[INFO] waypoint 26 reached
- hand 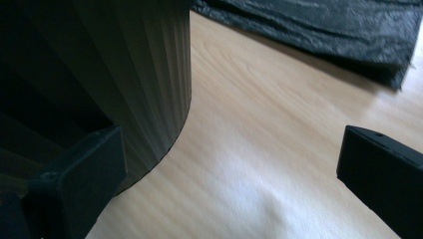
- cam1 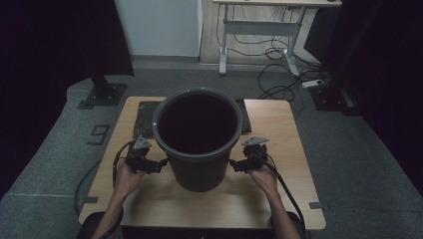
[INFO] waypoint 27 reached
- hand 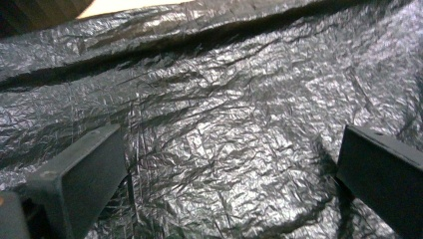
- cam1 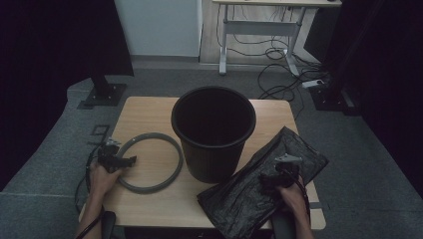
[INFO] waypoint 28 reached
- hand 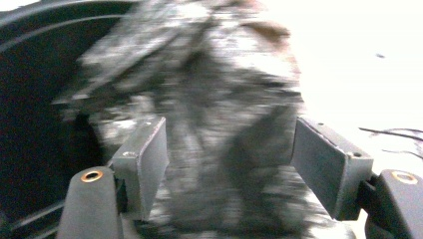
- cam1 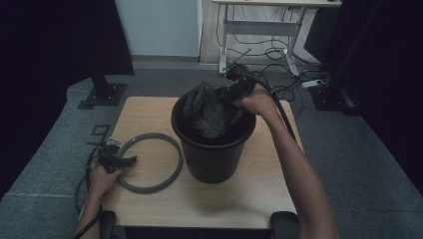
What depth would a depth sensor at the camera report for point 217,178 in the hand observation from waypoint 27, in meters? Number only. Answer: 0.097
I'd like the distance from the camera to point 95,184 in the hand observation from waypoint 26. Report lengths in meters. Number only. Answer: 0.064
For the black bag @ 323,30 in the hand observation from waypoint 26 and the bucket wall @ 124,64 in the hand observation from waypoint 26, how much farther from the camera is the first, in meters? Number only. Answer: 0.149
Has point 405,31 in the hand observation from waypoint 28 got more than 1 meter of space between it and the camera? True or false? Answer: True.
